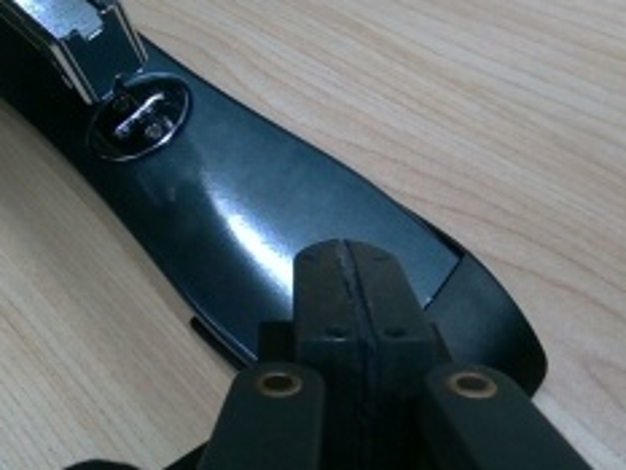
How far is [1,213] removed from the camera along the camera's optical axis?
0.156m

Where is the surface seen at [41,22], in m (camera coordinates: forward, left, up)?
(0.126, 0.059, 0.046)

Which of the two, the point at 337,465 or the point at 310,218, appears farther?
the point at 310,218

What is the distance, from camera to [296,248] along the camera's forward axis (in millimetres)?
124

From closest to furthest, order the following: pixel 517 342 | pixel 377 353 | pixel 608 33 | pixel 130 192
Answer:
pixel 377 353, pixel 517 342, pixel 130 192, pixel 608 33

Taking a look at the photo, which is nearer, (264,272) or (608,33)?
(264,272)

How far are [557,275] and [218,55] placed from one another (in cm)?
11.3

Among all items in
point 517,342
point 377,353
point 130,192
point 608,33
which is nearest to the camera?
point 377,353

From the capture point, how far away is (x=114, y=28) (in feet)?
0.418

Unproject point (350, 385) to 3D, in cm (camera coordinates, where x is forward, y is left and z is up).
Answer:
(7.1, -0.5, -1.8)

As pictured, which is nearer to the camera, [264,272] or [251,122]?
[264,272]

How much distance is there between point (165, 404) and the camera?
0.125 meters

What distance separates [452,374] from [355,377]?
0.012 metres

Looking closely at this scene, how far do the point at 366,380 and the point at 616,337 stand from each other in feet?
0.249

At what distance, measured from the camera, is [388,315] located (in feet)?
0.246

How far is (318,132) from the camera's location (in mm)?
157

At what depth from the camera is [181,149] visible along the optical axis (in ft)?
0.466

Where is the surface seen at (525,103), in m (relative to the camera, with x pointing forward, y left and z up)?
(0.153, -0.054, 0.034)

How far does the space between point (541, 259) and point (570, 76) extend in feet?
0.180

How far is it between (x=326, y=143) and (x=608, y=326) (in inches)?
3.10

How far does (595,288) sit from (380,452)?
0.077 meters

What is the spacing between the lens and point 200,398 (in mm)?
125

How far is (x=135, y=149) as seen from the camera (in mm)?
142
